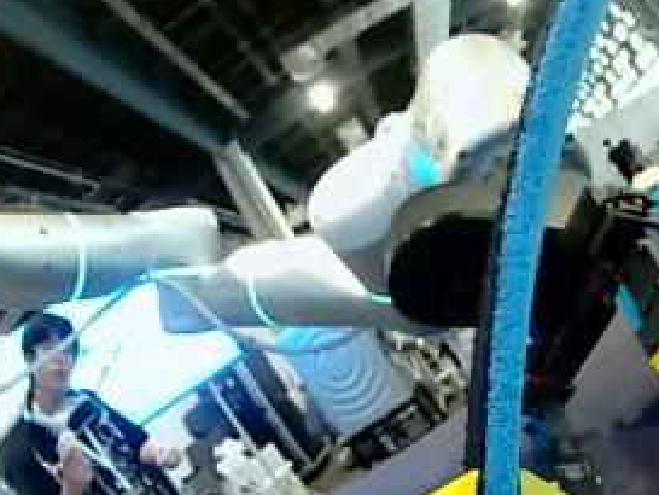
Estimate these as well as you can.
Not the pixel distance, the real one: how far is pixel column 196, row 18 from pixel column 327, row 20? From pixel column 196, row 18 to pixel column 327, row 20 it is 165cm.
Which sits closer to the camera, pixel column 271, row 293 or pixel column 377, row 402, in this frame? Of pixel column 271, row 293 and pixel column 377, row 402, nearest the camera position is pixel column 271, row 293.
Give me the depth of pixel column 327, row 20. Pixel column 327, row 20 is at a depth of 584cm.
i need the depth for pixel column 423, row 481 Measured from the camera, pixel column 423, row 481 is 63cm away.
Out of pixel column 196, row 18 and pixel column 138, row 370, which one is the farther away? Of pixel column 196, row 18 and pixel column 138, row 370, the one farther from the camera is pixel column 196, row 18.
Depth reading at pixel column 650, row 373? Measured from the camera, pixel column 650, row 373 is 44cm away.
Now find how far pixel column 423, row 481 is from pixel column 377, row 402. The vector from pixel column 377, row 402 to pixel column 423, row 481 has a length of 273cm.
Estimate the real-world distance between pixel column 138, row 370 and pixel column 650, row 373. Pixel column 650, row 373 lies at a distance from pixel column 138, row 370 of about 203cm.
